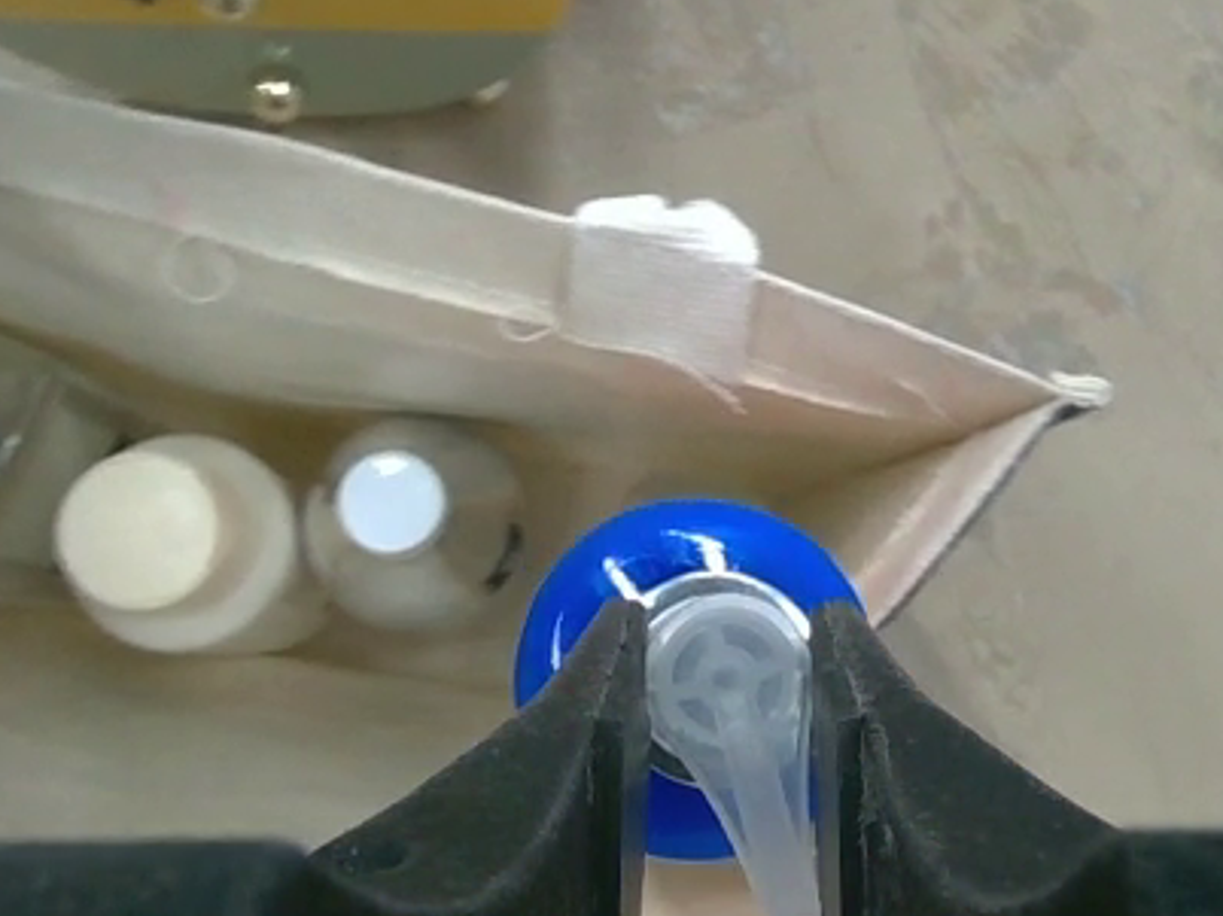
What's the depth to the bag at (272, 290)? It's about 261 millimeters away.
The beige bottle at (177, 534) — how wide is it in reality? 68 millimeters or so.
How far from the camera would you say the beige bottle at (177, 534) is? 350 millimeters, roughly.
